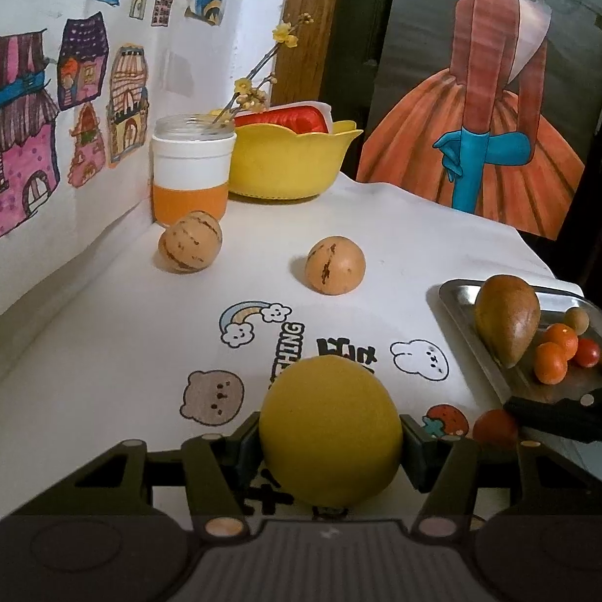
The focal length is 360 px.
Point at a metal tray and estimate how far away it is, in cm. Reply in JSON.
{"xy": [508, 386], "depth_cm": 20.4}
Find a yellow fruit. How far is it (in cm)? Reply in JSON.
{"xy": [331, 435], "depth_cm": 11.5}
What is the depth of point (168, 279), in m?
0.258
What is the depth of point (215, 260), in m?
0.293
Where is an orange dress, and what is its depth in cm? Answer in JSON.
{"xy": [530, 198], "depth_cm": 79.3}
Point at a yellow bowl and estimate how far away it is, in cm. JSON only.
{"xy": [277, 163], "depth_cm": 36.1}
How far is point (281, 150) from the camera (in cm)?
34.6
